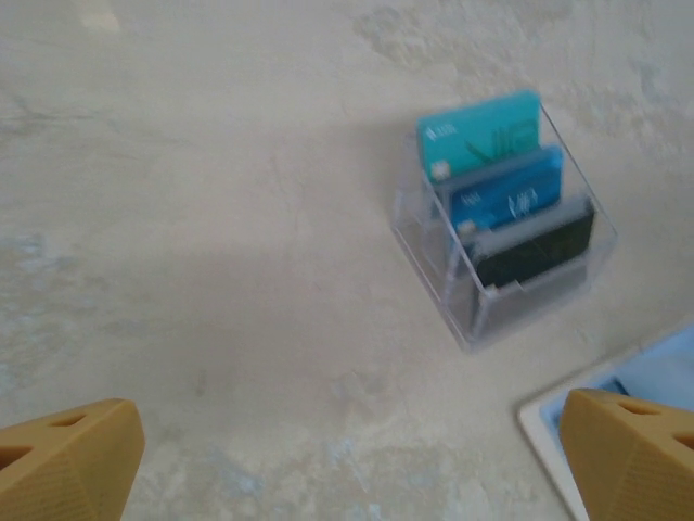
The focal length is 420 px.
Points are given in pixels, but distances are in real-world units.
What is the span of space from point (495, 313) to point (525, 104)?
127 mm

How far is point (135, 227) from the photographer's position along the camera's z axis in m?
0.26

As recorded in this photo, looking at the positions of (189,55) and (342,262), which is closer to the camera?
(342,262)

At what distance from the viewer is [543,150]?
0.25m

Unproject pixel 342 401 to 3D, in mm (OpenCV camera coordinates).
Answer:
(0, 78, 230)

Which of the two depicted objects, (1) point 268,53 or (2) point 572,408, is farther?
(1) point 268,53

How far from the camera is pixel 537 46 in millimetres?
402

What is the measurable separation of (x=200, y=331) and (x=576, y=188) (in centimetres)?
29.1

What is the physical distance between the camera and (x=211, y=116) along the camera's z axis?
0.31 metres

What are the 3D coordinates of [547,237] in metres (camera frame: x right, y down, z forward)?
(0.115, -0.012, 0.237)

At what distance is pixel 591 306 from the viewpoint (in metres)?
0.28

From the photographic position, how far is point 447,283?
0.802 ft

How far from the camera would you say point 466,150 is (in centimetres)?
24.6

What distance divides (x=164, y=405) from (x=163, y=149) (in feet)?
0.56

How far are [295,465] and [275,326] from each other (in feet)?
0.24

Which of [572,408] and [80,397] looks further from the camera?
[80,397]

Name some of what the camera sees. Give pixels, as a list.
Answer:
- clear rack [434, 272]

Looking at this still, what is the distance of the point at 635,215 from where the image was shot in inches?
12.63
